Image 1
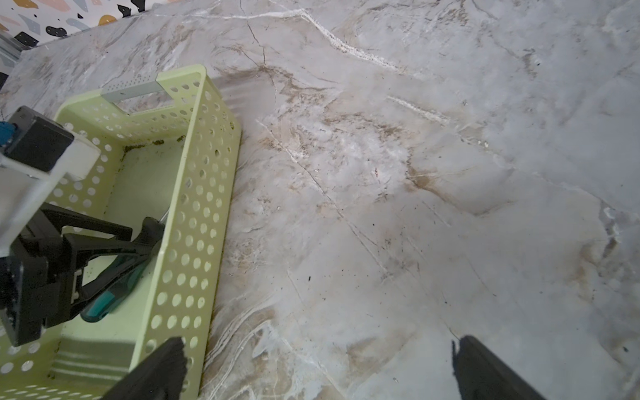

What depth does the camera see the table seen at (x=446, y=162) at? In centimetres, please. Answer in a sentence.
Measured from the camera, the table seen at (x=446, y=162) is 25cm away.
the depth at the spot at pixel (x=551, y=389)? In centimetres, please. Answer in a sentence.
As far as I can tell, the spot at pixel (x=551, y=389) is 18cm from the camera.
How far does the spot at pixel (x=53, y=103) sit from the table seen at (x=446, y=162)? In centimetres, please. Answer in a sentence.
From the table seen at (x=446, y=162) to the spot at pixel (x=53, y=103) it is 66cm.
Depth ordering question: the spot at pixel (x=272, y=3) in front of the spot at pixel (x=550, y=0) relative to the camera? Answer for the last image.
no
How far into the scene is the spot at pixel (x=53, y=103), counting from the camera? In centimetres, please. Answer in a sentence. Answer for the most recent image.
As far as I can tell, the spot at pixel (x=53, y=103) is 50cm from the camera.
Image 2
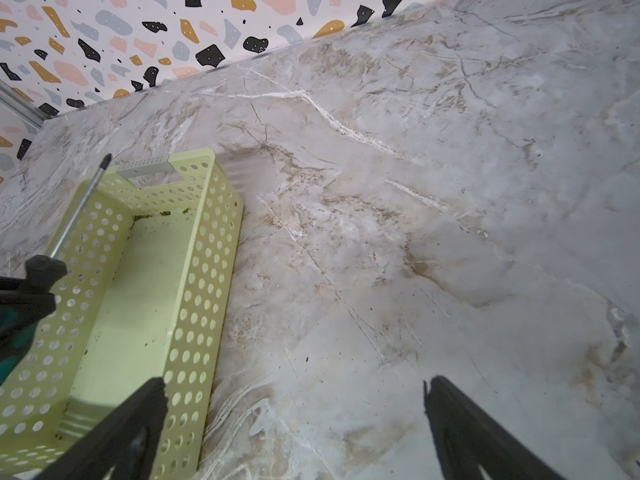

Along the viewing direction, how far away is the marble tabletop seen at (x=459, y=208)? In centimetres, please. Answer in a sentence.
The estimated depth of the marble tabletop seen at (x=459, y=208) from the camera is 27cm.
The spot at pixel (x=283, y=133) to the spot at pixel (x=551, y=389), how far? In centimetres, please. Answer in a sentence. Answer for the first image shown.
As the crow flies, the spot at pixel (x=283, y=133) to the spot at pixel (x=551, y=389) is 30cm.
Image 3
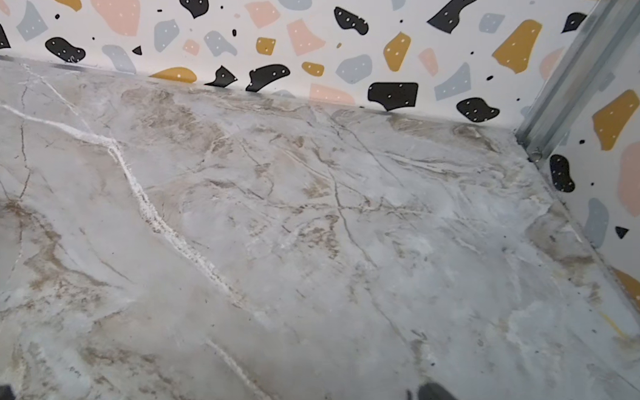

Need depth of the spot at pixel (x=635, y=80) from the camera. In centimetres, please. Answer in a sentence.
Seen from the camera, the spot at pixel (x=635, y=80) lies at a depth of 46cm.
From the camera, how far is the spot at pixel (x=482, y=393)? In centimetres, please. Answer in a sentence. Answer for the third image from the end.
The spot at pixel (x=482, y=393) is at a depth of 8cm.
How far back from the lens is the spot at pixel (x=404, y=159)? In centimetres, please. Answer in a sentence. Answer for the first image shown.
The range from the camera to the spot at pixel (x=404, y=159) is 26cm.
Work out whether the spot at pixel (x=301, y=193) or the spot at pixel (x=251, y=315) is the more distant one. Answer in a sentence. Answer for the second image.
Between the spot at pixel (x=301, y=193) and the spot at pixel (x=251, y=315), the greater distance from the camera belongs to the spot at pixel (x=301, y=193).
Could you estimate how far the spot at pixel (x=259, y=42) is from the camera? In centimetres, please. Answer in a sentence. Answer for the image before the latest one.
From where the picture was taken, the spot at pixel (x=259, y=42) is about 49cm away.
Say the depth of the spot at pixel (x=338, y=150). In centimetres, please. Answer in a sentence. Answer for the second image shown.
From the lens, the spot at pixel (x=338, y=150) is about 34cm away.
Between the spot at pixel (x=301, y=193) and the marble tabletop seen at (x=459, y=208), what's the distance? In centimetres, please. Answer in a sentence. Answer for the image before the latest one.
The real-world distance between the spot at pixel (x=301, y=193) and the marble tabletop seen at (x=459, y=208) is approximately 17cm.
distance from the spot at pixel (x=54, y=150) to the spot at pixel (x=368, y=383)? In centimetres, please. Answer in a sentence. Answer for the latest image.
Measured in 3D, the distance from the spot at pixel (x=54, y=150) to the spot at pixel (x=368, y=383) is 30cm.
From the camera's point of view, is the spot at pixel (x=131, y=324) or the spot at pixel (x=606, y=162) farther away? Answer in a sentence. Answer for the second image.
Between the spot at pixel (x=606, y=162) and the spot at pixel (x=131, y=324), the greater distance from the camera belongs to the spot at pixel (x=131, y=324).
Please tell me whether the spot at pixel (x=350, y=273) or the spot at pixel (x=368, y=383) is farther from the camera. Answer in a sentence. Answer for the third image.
Between the spot at pixel (x=350, y=273) and the spot at pixel (x=368, y=383), the greater distance from the camera belongs to the spot at pixel (x=350, y=273).
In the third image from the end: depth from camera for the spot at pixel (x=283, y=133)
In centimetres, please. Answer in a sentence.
Along the camera's viewing axis, the spot at pixel (x=283, y=133) is 32cm out.
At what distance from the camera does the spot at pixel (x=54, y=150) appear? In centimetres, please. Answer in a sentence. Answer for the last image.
The range from the camera to the spot at pixel (x=54, y=150) is 31cm.
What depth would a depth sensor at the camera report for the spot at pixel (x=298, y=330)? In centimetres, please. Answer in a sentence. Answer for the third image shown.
The distance between the lens and the spot at pixel (x=298, y=330) is 27cm.
